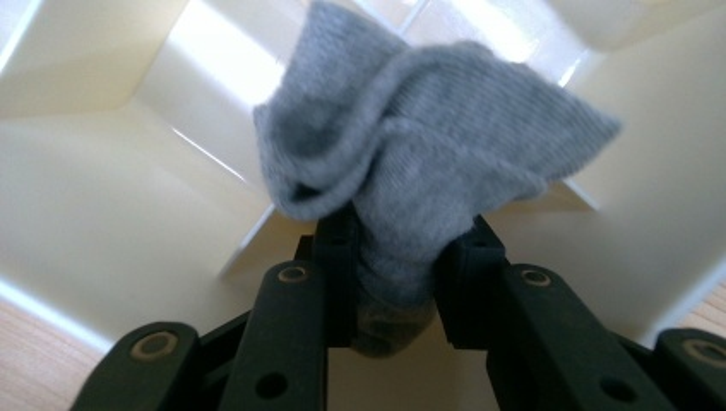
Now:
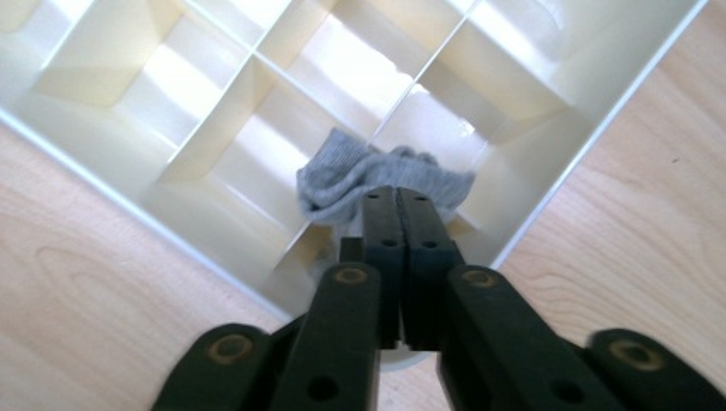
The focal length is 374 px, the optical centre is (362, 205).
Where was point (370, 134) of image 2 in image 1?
[392, 31]
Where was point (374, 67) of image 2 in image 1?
out of view
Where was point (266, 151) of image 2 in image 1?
[220, 62]
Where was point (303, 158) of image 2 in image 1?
[282, 74]
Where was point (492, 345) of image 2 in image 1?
on the gripper
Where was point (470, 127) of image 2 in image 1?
[562, 18]
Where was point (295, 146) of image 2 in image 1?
[267, 53]
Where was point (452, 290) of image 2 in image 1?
on the gripper
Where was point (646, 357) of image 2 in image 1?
on the gripper
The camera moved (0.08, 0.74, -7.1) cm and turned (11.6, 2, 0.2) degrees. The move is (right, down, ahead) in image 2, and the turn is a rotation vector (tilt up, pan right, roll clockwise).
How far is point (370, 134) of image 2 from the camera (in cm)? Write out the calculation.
Same point in image 1: (392, 31)
Lens distortion: small
Corrected for the turn = (392, 31) rotated by (-11.6, -2, -0.2) degrees = (377, 116)
Parallax in y = 116 - 134 = -18 px
Pixels from centre = 116 - 205 = -89 px
Depth = (focal length * move down - pixels from centre * move ahead) / parallax = (374 * 0.74 - (-89) * (-7.1)) / (-18) = (276.76 - 631.9) / (-18) = -355.14 / (-18) = 19.7 cm
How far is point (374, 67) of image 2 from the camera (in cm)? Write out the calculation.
Same point in image 1: out of view, so can't triangulate
Depth by eye ≈ 19.3 cm
